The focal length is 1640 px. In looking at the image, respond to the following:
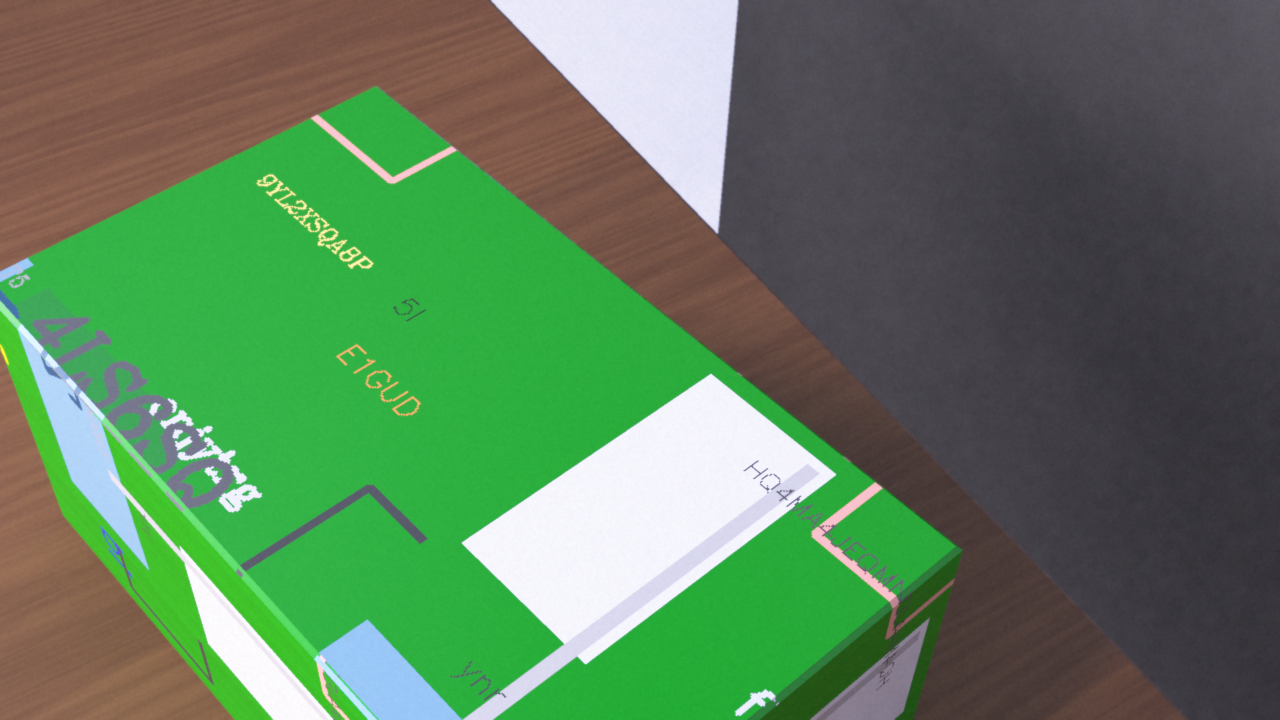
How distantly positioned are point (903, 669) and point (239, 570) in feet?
0.323

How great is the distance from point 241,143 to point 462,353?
153 mm

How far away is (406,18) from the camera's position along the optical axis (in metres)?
0.418

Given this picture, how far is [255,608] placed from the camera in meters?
0.228

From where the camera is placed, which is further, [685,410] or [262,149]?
[262,149]

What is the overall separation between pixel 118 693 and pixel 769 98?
29.61 inches

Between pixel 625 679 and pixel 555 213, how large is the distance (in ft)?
0.565

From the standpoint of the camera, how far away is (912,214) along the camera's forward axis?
0.903m

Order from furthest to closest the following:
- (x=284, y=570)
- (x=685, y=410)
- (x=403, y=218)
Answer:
(x=403, y=218)
(x=685, y=410)
(x=284, y=570)

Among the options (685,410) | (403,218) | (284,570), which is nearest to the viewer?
(284,570)

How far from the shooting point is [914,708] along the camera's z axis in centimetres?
26.3

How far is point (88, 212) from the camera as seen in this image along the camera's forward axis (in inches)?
14.39

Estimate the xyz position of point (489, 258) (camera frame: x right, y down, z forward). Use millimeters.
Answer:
(-25, -17, 269)

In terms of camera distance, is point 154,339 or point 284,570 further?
point 154,339

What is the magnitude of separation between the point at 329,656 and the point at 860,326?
2.629ft

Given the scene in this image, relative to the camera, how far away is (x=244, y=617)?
0.774 feet

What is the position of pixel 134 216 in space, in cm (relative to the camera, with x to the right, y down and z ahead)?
(-8.4, -2.4, 27.4)

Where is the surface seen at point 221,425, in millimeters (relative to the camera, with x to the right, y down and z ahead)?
(-62, 10, 243)

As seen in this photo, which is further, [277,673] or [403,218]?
[403,218]

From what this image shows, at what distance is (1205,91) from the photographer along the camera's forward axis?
68.4 cm

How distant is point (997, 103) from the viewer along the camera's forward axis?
2.635 ft

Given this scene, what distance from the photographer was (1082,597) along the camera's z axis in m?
0.906

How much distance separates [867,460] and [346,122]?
0.120m
